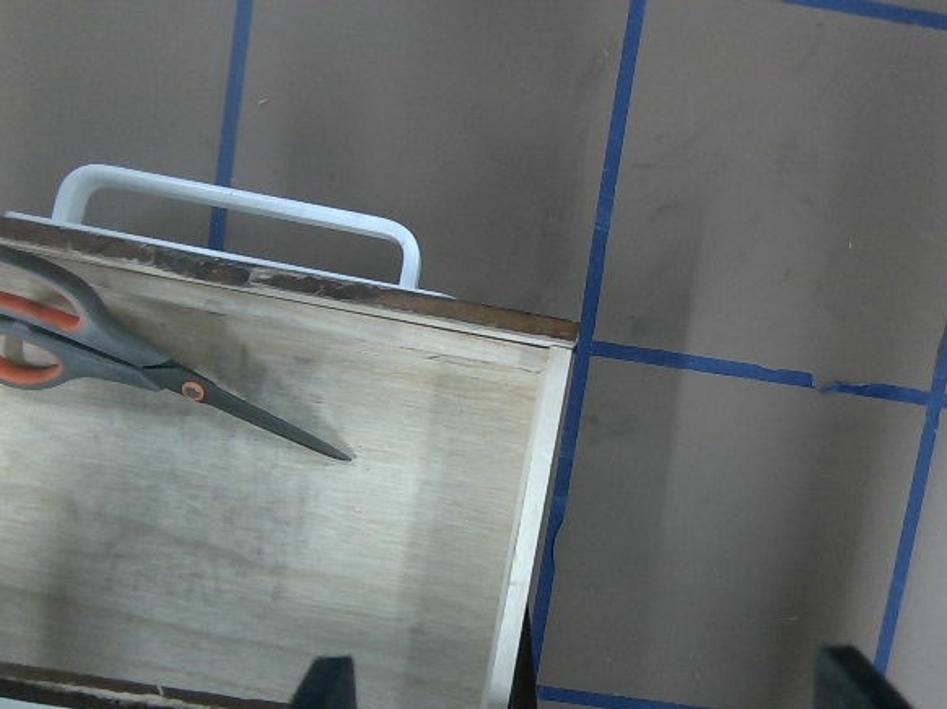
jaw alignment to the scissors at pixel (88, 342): 210mm to the left, 63mm up
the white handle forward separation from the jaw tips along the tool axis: 198mm
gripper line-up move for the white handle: 210mm to the left, 139mm up
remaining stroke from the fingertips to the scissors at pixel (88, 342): 187mm
